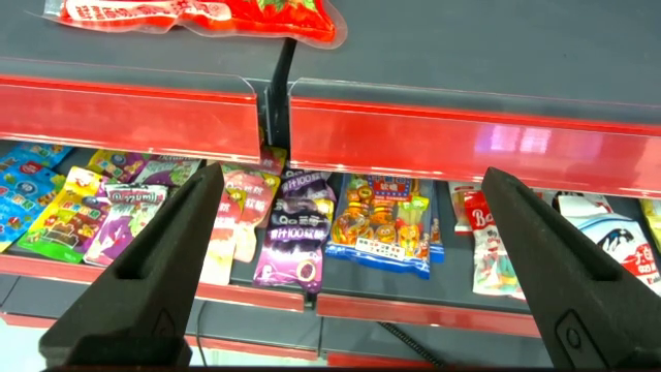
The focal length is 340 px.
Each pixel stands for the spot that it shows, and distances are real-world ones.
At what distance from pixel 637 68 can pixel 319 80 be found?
18.1 centimetres

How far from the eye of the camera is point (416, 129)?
0.187m

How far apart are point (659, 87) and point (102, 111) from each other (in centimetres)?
31.3

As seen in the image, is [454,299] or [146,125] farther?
[454,299]

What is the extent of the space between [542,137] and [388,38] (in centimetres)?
10.6

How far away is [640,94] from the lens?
179 mm

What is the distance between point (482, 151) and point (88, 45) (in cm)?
24.5

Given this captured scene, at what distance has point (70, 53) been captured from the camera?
20.0 cm

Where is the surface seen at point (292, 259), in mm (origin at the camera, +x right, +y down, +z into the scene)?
(-58, 110, 535)

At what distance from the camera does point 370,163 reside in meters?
0.206

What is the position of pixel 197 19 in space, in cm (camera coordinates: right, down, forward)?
(-8.1, -10.5, 20.6)

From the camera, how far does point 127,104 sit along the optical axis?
7.59 inches

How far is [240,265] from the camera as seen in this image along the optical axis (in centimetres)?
54.6

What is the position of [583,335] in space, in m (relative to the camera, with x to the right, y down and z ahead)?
(0.059, 0.034, 0.078)

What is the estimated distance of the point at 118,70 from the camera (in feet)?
0.633

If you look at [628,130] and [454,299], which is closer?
[628,130]

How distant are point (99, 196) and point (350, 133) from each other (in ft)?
1.930

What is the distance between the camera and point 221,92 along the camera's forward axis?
0.612 ft

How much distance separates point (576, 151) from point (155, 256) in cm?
21.4

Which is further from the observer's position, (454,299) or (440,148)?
(454,299)

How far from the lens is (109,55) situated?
199mm
